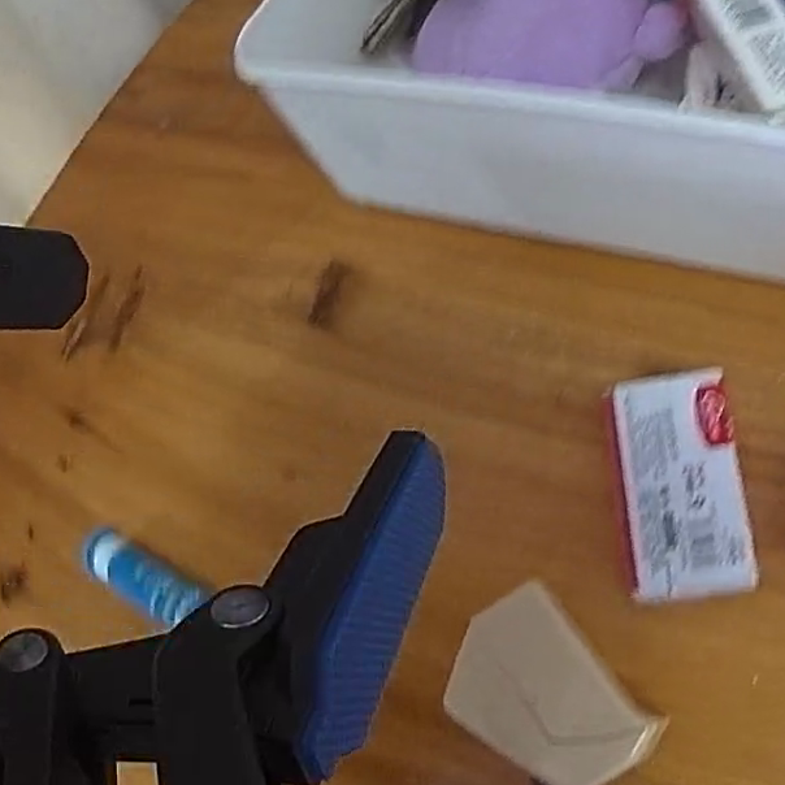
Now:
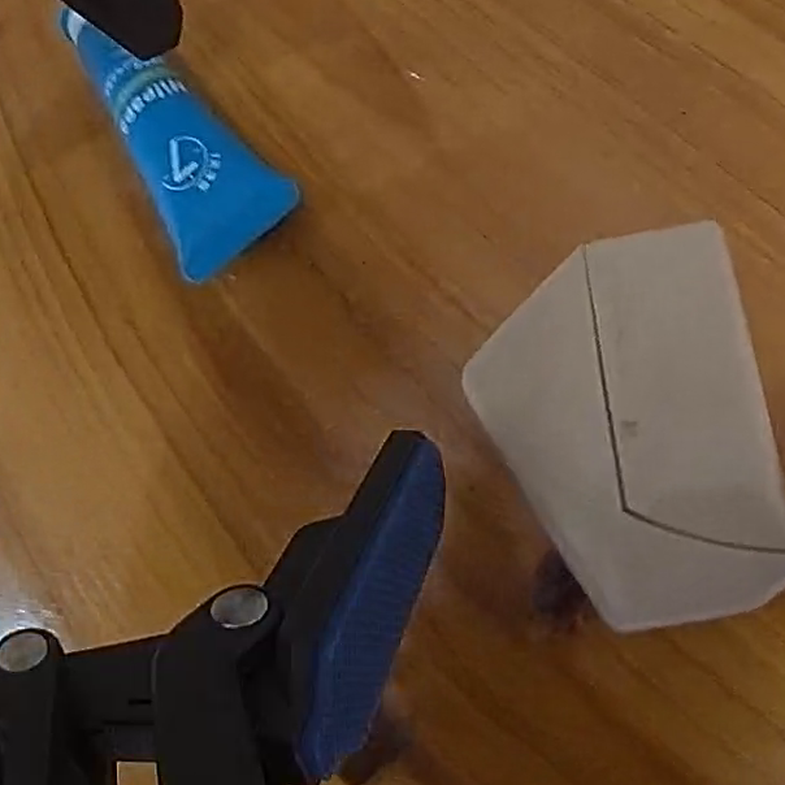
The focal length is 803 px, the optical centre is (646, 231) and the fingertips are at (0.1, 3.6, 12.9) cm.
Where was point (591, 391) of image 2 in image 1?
[509, 689]
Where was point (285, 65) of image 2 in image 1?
[256, 556]
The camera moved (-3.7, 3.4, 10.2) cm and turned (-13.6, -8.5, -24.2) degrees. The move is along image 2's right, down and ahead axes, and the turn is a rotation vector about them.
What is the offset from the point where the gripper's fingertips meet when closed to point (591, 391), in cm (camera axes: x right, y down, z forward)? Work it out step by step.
In image 1: (509, 689)
Lens distortion: too large to triangulate
Depth ~ 11.5 cm
Right of the camera = (x - centre x) * depth / focal length = (591 - 646) * 11.5 / 803 = -0.8 cm
Down from the camera = (y - centre y) * depth / focal length = (391 - 231) * 11.5 / 803 = 2.3 cm
From the fingertips = (right, down, depth) - fingertips = (-0.8, 2.3, 11.5) - (0.1, 3.6, 12.9) = (-0.9, -1.3, -1.4) cm
Would the fingertips close on that exact spot? maybe
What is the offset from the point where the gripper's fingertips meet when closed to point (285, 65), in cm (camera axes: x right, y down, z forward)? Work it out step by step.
In image 1: (256, 556)
Lens distortion: too large to triangulate
Depth ~ 17.3 cm
Right of the camera ~ -8.5 cm
Down from the camera ~ -3.9 cm
From the fingertips = (right, down, depth) - fingertips = (-8.5, -3.9, 17.3) - (0.1, 3.6, 12.9) = (-8.6, -7.5, 4.4) cm
Would the fingertips close on that exact spot? no
